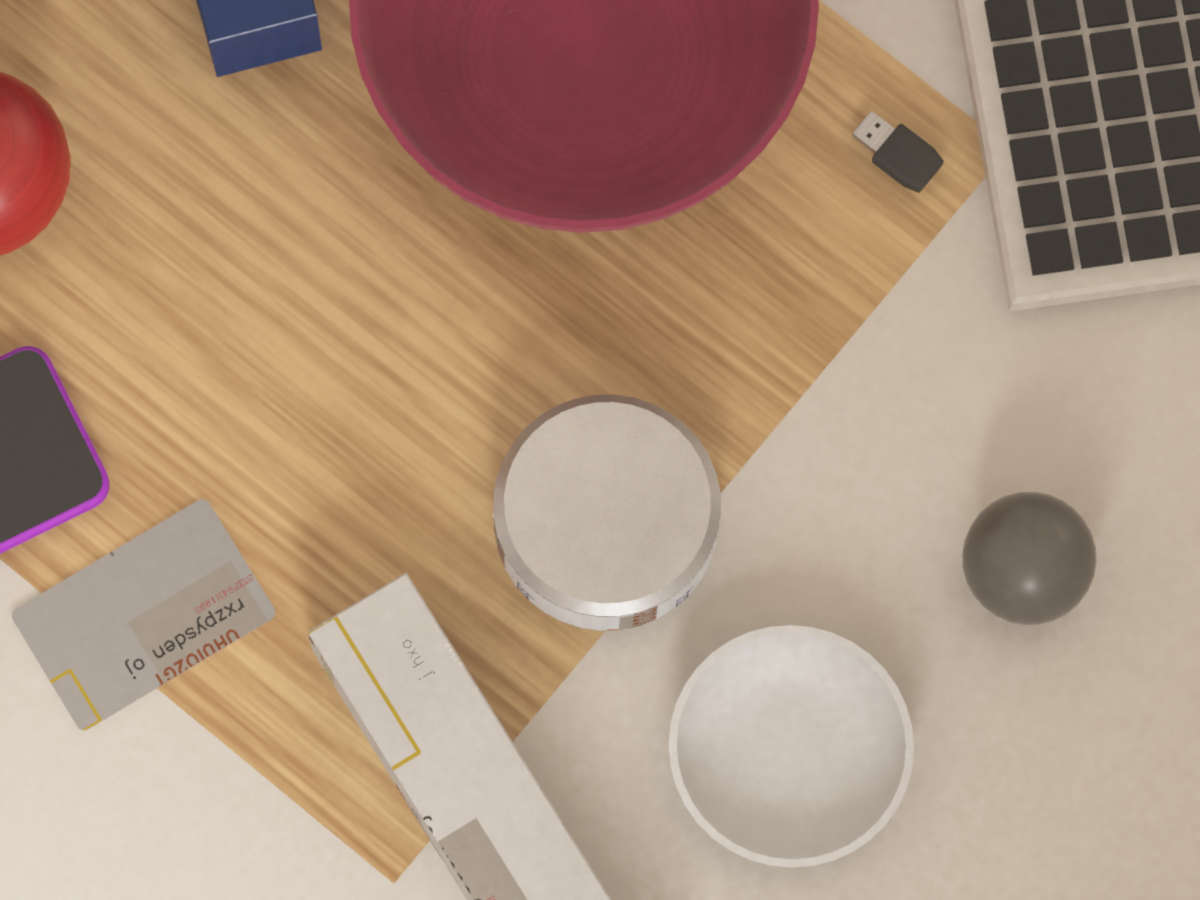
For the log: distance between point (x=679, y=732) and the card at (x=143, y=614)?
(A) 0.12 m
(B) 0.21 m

(B) 0.21 m

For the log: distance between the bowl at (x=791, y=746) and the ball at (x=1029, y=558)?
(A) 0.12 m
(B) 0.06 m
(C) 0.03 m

(A) 0.12 m

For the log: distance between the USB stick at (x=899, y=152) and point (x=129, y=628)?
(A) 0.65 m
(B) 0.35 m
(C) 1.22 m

(B) 0.35 m

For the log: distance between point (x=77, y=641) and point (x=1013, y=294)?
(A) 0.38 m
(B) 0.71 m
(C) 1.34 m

(A) 0.38 m

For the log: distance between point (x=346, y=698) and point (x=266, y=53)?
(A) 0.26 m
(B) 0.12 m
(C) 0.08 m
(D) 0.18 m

(A) 0.26 m

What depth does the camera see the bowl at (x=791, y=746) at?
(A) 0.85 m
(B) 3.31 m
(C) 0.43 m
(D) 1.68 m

(D) 1.68 m

